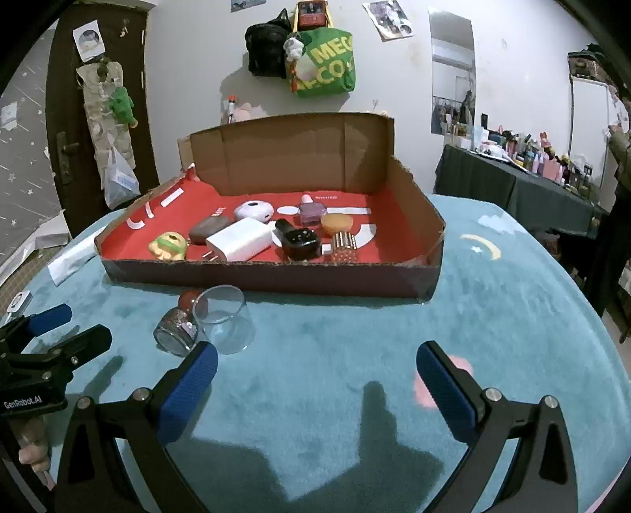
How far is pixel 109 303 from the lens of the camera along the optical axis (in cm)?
19.6

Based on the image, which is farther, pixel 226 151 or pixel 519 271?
pixel 226 151

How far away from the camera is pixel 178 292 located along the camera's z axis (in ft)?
0.689

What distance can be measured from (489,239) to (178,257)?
39.8 centimetres

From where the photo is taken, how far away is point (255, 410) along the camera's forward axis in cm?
12.4

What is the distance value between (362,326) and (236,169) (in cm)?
35.6

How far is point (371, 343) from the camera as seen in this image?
16.2 cm

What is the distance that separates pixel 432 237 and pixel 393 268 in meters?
0.044

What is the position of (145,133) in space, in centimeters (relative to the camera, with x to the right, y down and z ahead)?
(-110.4, -90.6, 107.7)

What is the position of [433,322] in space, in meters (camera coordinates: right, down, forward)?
(0.092, 0.039, 0.172)

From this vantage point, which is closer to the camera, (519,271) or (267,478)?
(267,478)

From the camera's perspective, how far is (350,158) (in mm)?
356

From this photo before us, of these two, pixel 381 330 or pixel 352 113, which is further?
pixel 352 113

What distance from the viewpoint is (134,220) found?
258 mm

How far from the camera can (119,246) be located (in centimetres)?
23.1

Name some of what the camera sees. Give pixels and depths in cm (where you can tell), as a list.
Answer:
- yellow-green toy [168, 245]: 22.1 cm
- clear glass cup [225, 318]
- white charger [241, 239]: 22.9 cm
- red ball stopper [189, 300]
- cluttered dark table [525, 174]
- shallow cardboard box [268, 278]: 18.6 cm

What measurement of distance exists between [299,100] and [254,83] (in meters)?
0.284

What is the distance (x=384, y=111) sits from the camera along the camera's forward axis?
1.055 m
